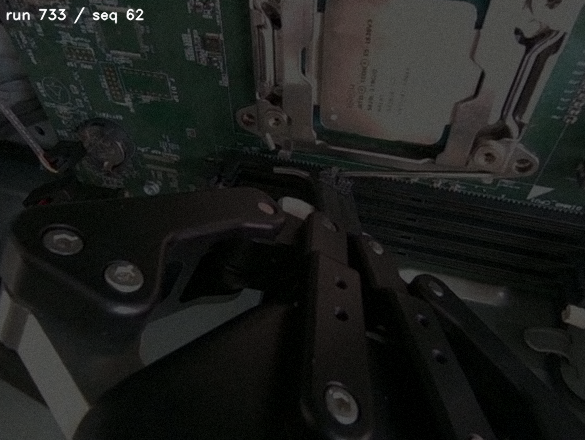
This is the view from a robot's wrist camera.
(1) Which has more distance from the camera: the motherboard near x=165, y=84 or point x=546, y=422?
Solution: the motherboard near x=165, y=84
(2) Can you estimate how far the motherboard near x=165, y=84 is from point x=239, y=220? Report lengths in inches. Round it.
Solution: 3in
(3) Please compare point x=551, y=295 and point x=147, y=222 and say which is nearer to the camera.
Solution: point x=147, y=222
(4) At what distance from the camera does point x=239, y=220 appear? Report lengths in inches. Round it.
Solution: 4in
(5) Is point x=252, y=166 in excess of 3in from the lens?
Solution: yes
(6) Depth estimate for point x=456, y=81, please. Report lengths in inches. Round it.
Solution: 5in
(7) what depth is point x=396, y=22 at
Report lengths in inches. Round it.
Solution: 4in
